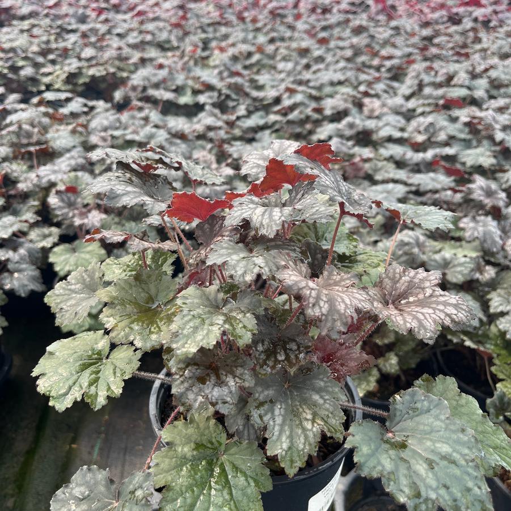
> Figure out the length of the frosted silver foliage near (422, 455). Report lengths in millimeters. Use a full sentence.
A ruler laid along the frosted silver foliage near (422, 455) would read about 98 mm.
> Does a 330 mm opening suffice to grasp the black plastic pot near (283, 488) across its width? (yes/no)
yes
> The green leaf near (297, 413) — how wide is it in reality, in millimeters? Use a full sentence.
The width across the green leaf near (297, 413) works out to 69 mm.
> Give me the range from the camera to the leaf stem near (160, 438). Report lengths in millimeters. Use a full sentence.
The leaf stem near (160, 438) sits 401 mm from the camera.
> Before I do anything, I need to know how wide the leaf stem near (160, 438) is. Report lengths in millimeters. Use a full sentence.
The leaf stem near (160, 438) is approximately 3 mm in width.
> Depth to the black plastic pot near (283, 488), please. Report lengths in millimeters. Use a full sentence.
The black plastic pot near (283, 488) lies at roughly 400 mm from the camera.
